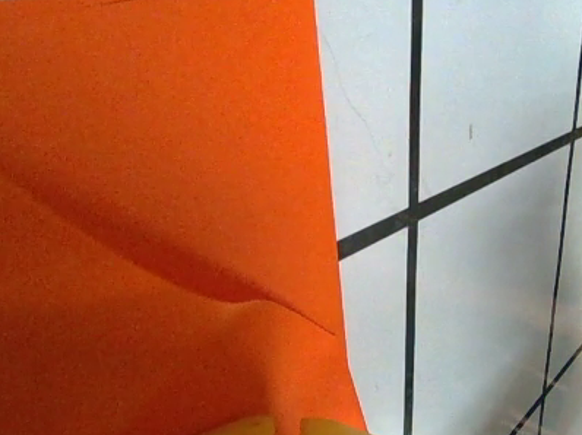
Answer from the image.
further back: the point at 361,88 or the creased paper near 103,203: point at 361,88
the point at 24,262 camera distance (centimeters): 6.0
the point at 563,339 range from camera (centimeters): 23.0
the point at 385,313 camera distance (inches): 4.7
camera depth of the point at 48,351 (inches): 2.5
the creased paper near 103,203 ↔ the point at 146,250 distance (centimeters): 0.9
